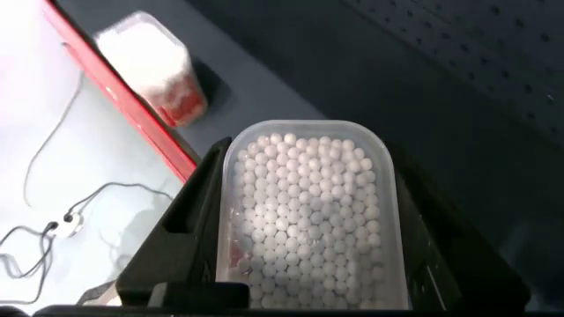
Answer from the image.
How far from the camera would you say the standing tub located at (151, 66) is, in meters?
0.27 m or so.
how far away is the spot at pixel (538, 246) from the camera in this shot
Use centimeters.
About 27 cm.
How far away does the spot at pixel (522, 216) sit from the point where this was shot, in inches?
I'd estimate 11 in.
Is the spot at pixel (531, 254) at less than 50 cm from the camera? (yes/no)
Yes.
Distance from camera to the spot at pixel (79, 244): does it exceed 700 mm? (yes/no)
Yes.
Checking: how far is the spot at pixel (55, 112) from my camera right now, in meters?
It's about 1.35 m away.
